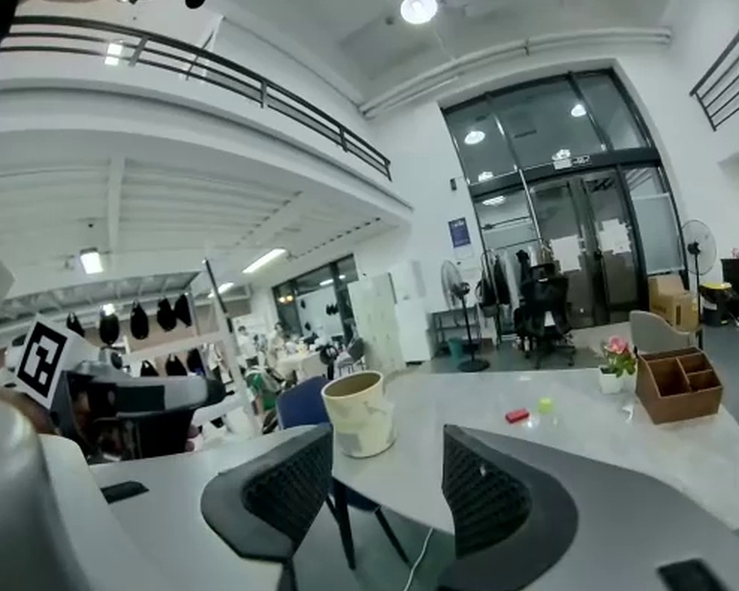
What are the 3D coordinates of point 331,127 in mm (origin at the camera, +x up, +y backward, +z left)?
(2315, -2779, 541)

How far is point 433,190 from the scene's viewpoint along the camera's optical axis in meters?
3.752

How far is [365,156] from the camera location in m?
3.496

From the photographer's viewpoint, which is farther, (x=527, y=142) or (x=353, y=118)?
(x=353, y=118)

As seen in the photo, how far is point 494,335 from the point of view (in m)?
3.352

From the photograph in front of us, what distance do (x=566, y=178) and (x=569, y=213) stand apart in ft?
1.918

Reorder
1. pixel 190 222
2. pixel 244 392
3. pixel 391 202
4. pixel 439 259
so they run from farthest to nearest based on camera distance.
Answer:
1. pixel 439 259
2. pixel 391 202
3. pixel 190 222
4. pixel 244 392

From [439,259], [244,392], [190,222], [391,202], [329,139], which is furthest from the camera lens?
[439,259]

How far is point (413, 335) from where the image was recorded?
3.629 metres

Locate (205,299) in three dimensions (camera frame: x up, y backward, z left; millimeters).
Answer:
(-36, -5061, 4122)

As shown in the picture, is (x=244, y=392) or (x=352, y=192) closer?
(x=244, y=392)

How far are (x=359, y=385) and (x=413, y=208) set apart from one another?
386.7 cm

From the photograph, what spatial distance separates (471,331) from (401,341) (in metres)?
1.215

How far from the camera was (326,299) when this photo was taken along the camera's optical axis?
552.5cm

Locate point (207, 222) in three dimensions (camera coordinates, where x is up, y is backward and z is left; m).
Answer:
(0.996, -2.610, 2.124)

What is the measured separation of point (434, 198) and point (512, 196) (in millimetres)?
1328

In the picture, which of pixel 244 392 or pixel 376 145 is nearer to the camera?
pixel 244 392

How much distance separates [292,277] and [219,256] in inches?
76.50

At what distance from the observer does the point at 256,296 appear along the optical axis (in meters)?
5.948

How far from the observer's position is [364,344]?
4282 millimetres

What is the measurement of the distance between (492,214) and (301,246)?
3.754 meters

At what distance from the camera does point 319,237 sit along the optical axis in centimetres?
453.8

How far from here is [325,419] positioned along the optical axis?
3.226 feet
